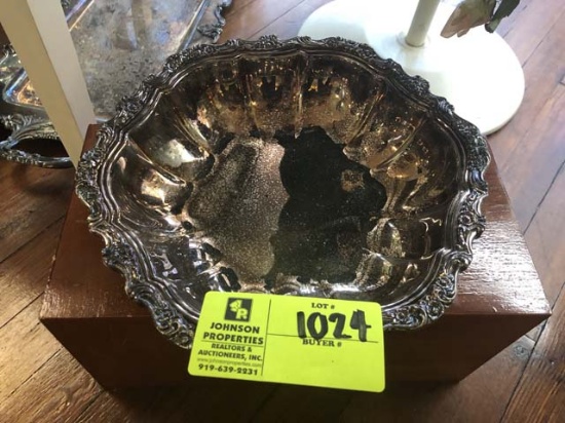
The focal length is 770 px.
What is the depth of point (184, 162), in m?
0.52
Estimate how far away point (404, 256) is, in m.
0.48
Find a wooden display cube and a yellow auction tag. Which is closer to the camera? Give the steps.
Wooden display cube: at (410, 352), depth ≈ 53.1 cm
Yellow auction tag: at (291, 341), depth ≈ 39.7 cm
Comparison: 39.7 < 53.1
Closer to the camera: yellow auction tag
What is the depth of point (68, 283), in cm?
48.8
